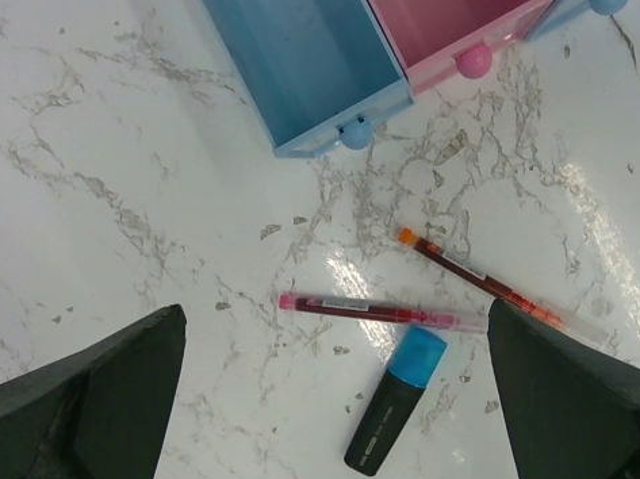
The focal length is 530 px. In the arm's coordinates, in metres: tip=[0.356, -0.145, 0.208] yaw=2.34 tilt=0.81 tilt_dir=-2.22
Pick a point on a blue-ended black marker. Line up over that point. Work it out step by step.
Blue-ended black marker: pixel (395, 399)
Spot straight below the gripper: (387, 252)
Offset right in the image ≈ 0.006 m
Offset up in the image ≈ -0.093 m
Image right, in the arm's axes = (cos(yaw), sin(yaw)) = (cos(2.34), sin(2.34)) = (-0.696, 0.718)
Image up, in the arm's axes = (-sin(yaw), cos(yaw)) = (-0.718, -0.696)
Move = offset right · image right + offset up · image up = 0.006 · (-0.696, 0.718) + (-0.093) · (-0.718, -0.696) = (0.063, 0.069) m
Target = tip + move = (0.356, -0.145) + (0.063, 0.069) = (0.419, -0.076) m
Distance to move = √(0.063² + 0.069²) = 0.093 m
Lined up to begin with (within 0.02 m)? 0.093 ≥ 0.02, so no
